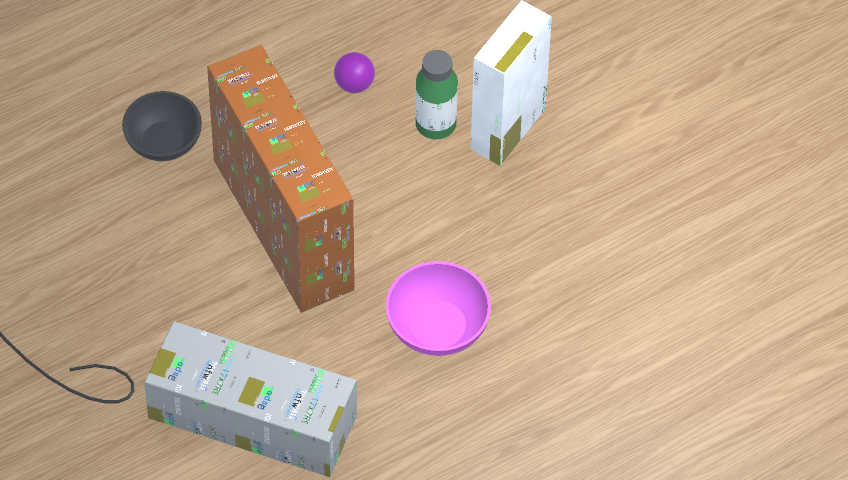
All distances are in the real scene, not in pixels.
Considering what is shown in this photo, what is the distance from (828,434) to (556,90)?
479 mm

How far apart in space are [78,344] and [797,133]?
0.76 meters

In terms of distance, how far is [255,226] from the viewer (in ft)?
11.72

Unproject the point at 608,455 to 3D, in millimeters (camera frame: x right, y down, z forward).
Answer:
(178, 208, 3453)

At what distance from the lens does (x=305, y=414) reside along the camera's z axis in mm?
3394

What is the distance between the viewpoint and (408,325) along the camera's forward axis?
352.4 centimetres

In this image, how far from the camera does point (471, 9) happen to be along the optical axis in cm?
374.0

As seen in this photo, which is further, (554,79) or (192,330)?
(554,79)

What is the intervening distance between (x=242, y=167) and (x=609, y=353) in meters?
0.40

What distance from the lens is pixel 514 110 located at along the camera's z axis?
141.08 inches

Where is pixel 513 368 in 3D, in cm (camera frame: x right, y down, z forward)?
(8.7, 12.6, 350.4)

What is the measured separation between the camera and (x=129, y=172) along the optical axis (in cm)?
362.5

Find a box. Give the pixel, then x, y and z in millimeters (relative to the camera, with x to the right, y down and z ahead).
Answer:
(251,399), at (-164, 151, 3402)

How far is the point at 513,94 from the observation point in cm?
355.5

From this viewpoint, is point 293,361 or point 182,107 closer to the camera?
point 293,361

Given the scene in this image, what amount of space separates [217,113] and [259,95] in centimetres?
7.5

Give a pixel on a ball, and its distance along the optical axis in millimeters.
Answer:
[354,72], 3648 millimeters

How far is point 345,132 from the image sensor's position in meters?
3.65
